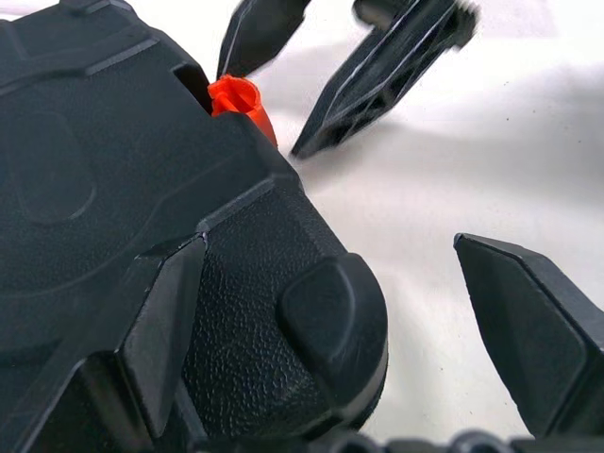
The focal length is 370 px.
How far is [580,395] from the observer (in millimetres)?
61

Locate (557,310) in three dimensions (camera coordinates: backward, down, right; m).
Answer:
(-0.065, 0.015, 0.045)

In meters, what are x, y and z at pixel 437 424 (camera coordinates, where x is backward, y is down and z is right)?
(-0.126, 0.067, 0.046)

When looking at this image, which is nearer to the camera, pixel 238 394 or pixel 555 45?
pixel 238 394

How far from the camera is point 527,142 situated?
191mm

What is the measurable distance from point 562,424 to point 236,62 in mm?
176

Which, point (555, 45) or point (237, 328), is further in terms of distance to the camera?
point (555, 45)

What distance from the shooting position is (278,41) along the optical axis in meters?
0.18

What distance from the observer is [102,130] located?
132mm

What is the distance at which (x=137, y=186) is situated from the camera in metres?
0.12

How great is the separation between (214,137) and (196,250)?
50 mm

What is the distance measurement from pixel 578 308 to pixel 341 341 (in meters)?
0.05

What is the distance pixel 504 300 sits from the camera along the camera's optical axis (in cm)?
8.1

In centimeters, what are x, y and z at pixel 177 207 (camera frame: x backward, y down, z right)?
(-11.2, -0.6, -3.7)

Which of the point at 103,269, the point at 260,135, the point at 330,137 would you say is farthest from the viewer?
the point at 330,137

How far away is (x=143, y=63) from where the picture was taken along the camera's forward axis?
15.2cm

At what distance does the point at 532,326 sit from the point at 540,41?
0.773ft

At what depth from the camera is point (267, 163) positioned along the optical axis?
11.9cm

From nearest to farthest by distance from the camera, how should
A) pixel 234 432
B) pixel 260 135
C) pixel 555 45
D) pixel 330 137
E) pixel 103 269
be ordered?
pixel 234 432 → pixel 103 269 → pixel 260 135 → pixel 330 137 → pixel 555 45

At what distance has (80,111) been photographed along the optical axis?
138mm

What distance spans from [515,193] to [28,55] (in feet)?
0.75

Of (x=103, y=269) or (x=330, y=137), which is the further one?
(x=330, y=137)

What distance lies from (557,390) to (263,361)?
58mm
